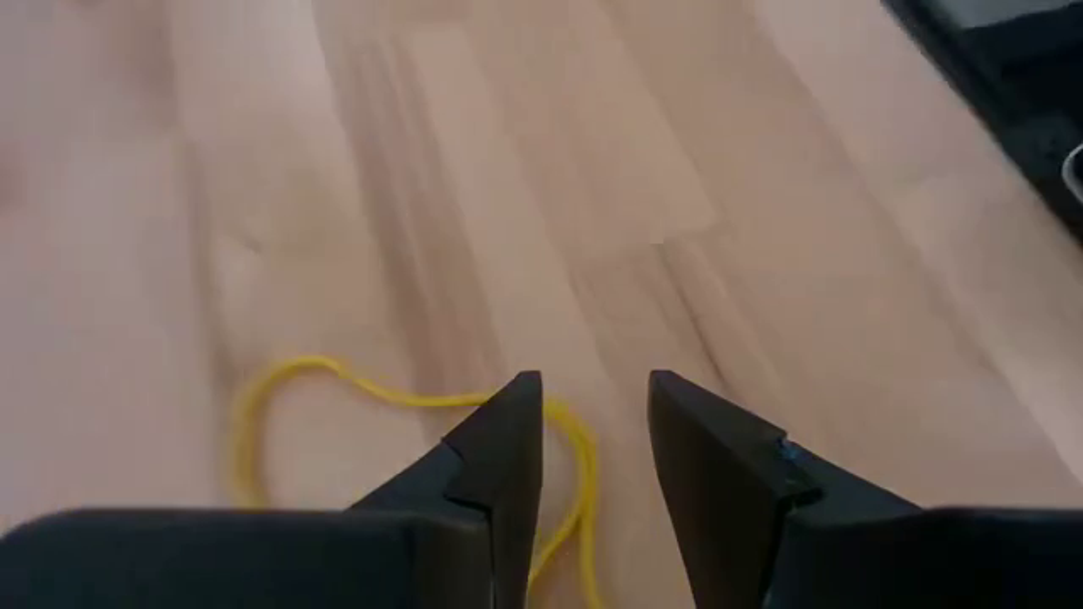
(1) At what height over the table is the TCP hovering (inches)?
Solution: 1.0
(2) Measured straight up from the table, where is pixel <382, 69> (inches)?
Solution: 0.0
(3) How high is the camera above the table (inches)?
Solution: 5.3
